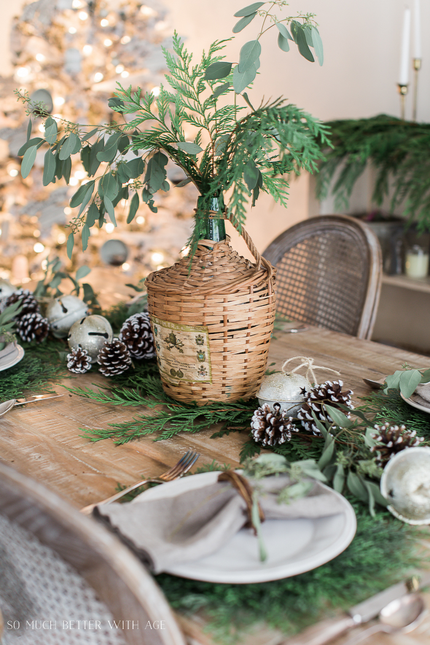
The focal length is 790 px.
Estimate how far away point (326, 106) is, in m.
3.352
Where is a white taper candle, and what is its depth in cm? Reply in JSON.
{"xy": [405, 48], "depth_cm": 262.3}
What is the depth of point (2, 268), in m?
3.252
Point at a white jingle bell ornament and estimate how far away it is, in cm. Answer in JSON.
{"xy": [289, 386], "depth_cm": 113.9}
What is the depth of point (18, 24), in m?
3.041
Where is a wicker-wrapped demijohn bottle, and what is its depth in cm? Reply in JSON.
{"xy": [213, 317], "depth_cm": 113.1}
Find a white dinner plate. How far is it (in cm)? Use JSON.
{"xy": [277, 538], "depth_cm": 88.6}
